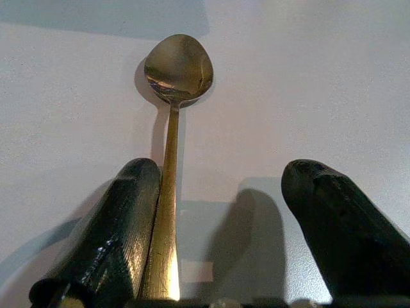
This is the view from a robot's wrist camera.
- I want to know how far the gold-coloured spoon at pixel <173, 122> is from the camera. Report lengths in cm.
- Approximately 12.4 centimeters
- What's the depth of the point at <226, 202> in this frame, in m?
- Approximately 0.113 meters
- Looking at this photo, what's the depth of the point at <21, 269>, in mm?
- Approximately 87 millimeters
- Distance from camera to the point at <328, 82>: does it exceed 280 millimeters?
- No
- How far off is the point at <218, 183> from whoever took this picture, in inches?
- Approximately 4.6 inches
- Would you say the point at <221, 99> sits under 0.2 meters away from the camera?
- Yes
